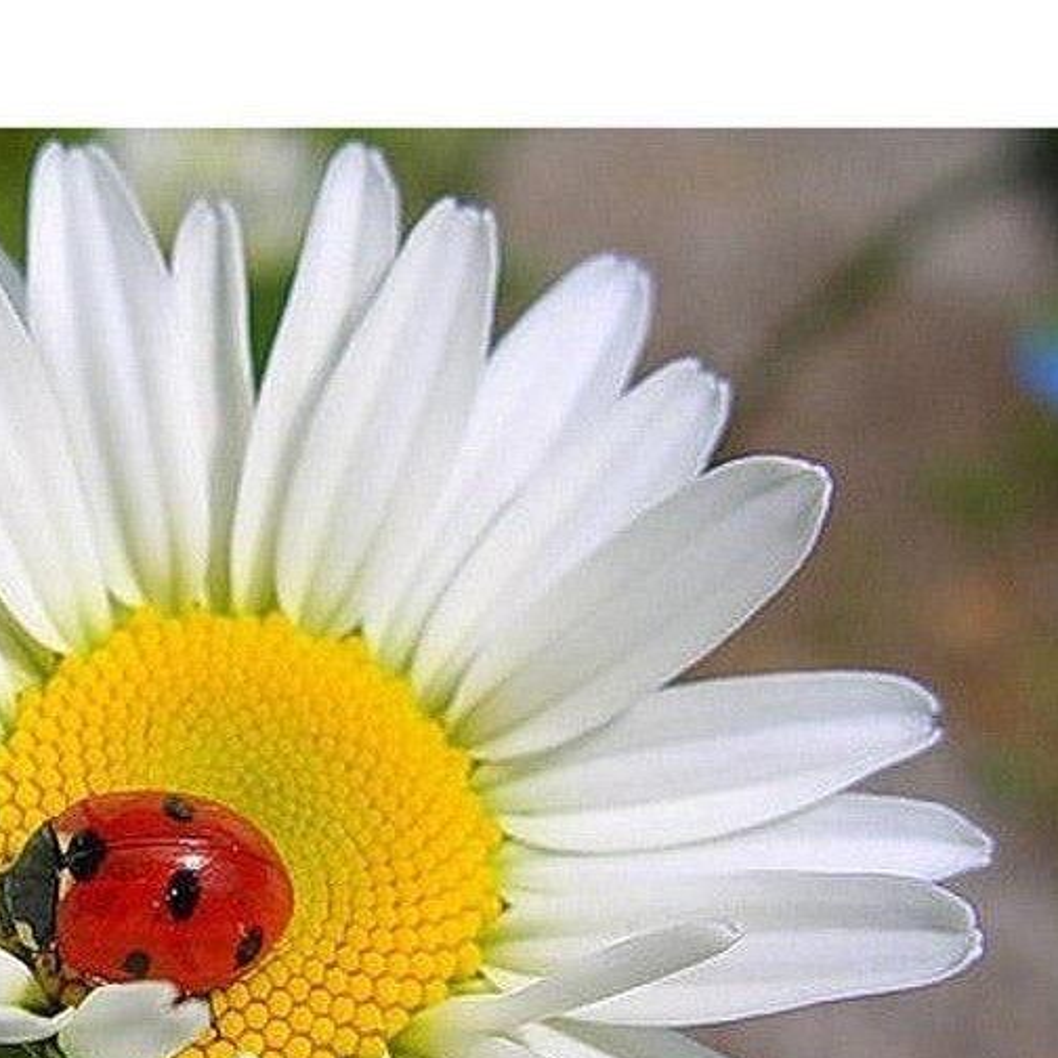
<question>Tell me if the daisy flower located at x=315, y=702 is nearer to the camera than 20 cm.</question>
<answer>yep</answer>
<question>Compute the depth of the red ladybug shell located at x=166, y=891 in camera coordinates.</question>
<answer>10.3 cm</answer>
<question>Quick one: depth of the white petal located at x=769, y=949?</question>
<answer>10.4 cm</answer>
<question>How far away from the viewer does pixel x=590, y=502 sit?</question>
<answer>11.2 cm</answer>
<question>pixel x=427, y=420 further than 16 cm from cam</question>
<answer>nope</answer>
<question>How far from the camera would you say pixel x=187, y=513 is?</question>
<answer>11.4 cm</answer>
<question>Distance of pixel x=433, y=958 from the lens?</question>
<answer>11.0 cm</answer>
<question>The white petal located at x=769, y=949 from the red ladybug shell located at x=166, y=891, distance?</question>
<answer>1.7 cm</answer>
